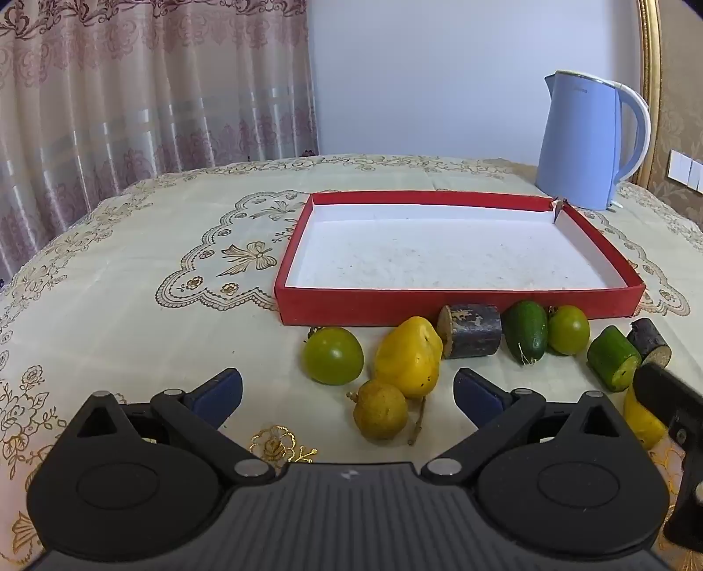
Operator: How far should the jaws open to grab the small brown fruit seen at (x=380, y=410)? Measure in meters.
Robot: 0.028 meters
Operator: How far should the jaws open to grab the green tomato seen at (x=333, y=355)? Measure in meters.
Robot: 0.037 meters
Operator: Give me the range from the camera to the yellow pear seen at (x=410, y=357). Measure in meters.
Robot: 0.168 meters
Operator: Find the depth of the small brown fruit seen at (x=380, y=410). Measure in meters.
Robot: 0.149 meters
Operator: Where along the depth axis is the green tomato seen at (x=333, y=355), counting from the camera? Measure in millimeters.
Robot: 180 millimeters
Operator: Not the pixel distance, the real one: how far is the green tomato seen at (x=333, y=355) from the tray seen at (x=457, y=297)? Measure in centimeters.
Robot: 9.0 centimeters
